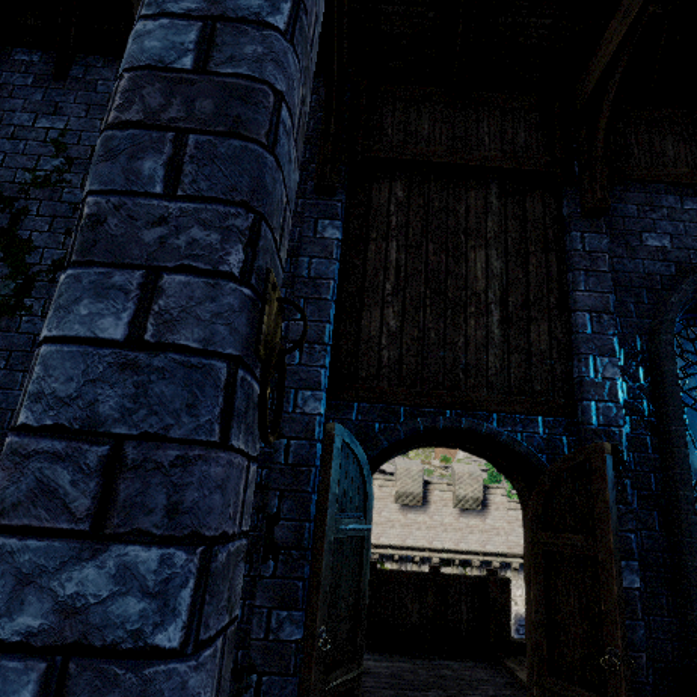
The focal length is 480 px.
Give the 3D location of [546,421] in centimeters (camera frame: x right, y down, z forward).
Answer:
(203, 75, 483)

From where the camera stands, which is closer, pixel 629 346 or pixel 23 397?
pixel 23 397

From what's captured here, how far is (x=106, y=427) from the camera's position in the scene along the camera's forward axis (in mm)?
1038

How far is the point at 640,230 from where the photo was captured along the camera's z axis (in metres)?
5.42

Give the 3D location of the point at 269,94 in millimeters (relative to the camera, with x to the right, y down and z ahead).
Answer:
(-217, -702, 1353)

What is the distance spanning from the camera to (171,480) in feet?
3.30

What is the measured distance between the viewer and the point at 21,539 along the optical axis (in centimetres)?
97

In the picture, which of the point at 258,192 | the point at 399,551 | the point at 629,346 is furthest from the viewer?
the point at 399,551

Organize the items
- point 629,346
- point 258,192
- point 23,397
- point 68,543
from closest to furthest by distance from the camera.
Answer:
point 68,543 → point 23,397 → point 258,192 → point 629,346

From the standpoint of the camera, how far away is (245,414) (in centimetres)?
119

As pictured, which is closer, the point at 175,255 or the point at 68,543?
the point at 68,543

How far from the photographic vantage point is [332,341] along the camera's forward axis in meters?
5.08

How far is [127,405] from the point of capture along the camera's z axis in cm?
105

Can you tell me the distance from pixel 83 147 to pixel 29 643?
6164 millimetres

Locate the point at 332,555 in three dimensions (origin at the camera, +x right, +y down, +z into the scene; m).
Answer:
(-0.13, 1.71, 3.97)

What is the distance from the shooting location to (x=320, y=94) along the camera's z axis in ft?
19.5

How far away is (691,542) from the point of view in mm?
4134

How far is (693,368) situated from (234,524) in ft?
19.4

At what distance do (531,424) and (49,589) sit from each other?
4.60m

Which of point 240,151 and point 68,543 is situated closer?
point 68,543

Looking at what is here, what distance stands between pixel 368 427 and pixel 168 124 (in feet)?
12.6

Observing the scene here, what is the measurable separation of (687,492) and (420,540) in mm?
21099

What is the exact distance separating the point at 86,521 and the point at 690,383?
611cm
